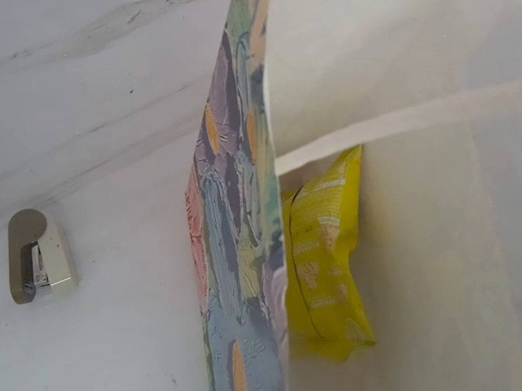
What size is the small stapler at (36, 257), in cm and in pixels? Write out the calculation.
Actual span ≈ 5.9 cm
Edges: (23, 210), (44, 286)
Apparent span = √((44 − 23)² + (286 − 210)²) = 79 px
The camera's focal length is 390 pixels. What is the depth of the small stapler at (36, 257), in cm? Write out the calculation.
Depth = focal length × actual span ÷ apparent span = 390 × 5.9 ÷ 79 = 29.1 cm
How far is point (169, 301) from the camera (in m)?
0.328
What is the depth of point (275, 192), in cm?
8.7
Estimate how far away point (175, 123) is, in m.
0.379
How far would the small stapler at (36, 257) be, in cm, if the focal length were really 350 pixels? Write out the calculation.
Depth = focal length × actual span ÷ apparent span = 350 × 5.9 ÷ 79 = 26.1 cm
